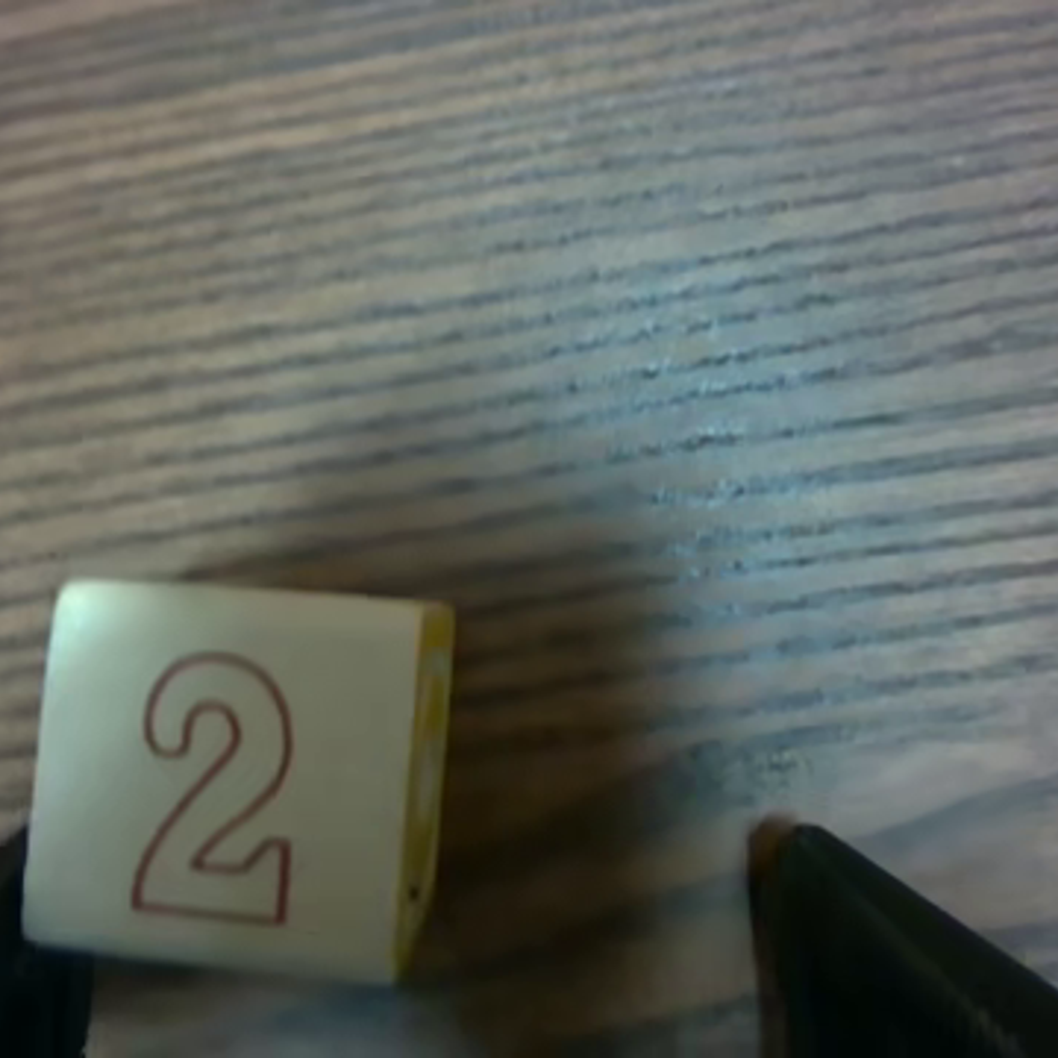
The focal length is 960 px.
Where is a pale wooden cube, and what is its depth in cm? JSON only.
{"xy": [236, 806], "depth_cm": 7.3}
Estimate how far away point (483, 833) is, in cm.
10.2
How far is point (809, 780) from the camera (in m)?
0.099
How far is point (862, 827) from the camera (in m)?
0.098
